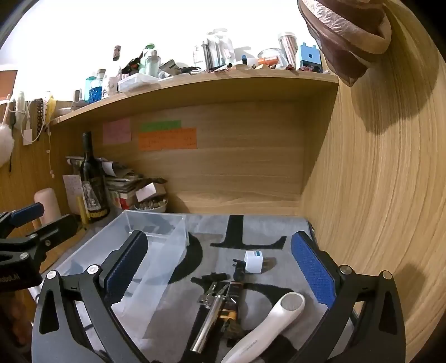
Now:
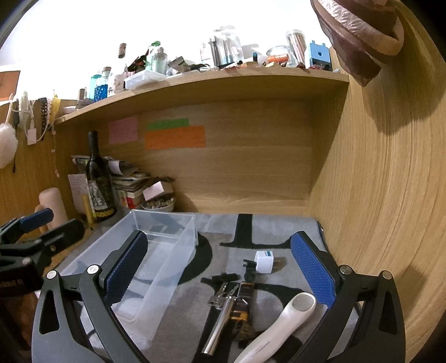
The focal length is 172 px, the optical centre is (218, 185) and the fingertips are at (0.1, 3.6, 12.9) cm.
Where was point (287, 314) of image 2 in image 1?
[276, 313]
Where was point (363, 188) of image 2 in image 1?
[352, 187]
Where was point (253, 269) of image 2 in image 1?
[242, 269]
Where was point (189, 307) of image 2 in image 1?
[179, 305]
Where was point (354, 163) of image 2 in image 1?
[343, 162]
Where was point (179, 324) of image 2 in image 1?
[168, 321]
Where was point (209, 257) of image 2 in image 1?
[199, 257]
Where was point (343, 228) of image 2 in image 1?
[332, 228]
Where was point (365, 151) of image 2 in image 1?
[353, 150]
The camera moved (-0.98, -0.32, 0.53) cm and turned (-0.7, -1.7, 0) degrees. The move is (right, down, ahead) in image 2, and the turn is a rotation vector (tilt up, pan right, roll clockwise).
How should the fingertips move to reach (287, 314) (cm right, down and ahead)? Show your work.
In image 1: (276, 313)
Lens distortion: too large to triangulate
Depth ≈ 15.9 cm
Right of the camera ≈ 8.7 cm
Down from the camera ≈ 16.3 cm
From the fingertips = (right, down, depth) - fingertips = (8.7, 16.3, 15.9) - (0.1, 3.6, 12.9) = (8.6, 12.7, 3.0) cm
Between the fingers? no
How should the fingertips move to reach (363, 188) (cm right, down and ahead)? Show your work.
In image 1: (352, 187)
Lens distortion: too large to triangulate
Depth ≈ 19.3 cm
Right of the camera ≈ 22.0 cm
Down from the camera ≈ 0.6 cm
From the fingertips = (right, down, depth) - fingertips = (22.0, 0.6, 19.3) - (0.1, 3.6, 12.9) = (21.9, -3.0, 6.4) cm
Between the fingers? no
